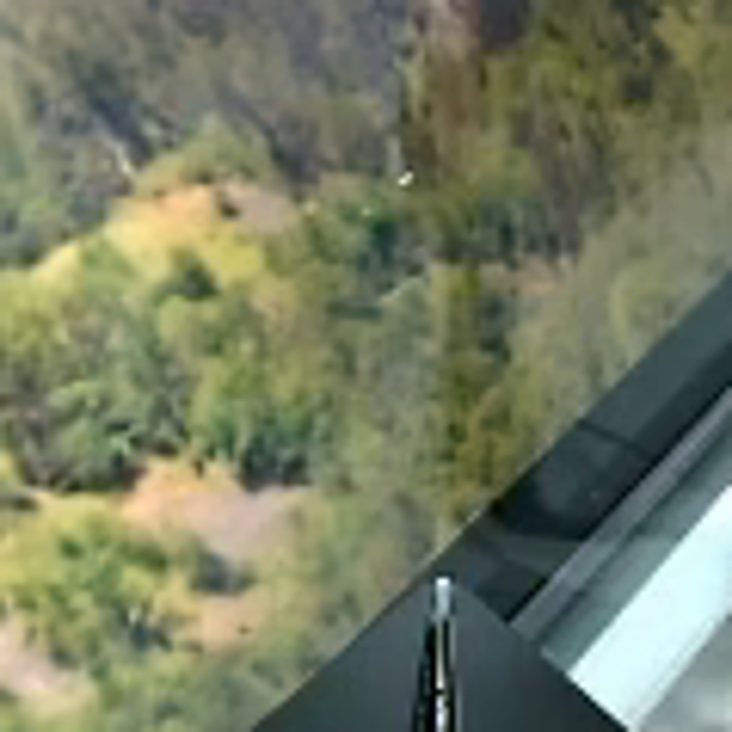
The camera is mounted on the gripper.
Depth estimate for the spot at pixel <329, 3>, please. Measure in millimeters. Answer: 582 millimeters.
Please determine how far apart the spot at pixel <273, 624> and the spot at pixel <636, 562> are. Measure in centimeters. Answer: 17.9 centimeters.
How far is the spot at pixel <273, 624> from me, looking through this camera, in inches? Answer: 21.2 inches.
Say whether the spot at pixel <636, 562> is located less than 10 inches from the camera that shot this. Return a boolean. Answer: False
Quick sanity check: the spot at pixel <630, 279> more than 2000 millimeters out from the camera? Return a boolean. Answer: False
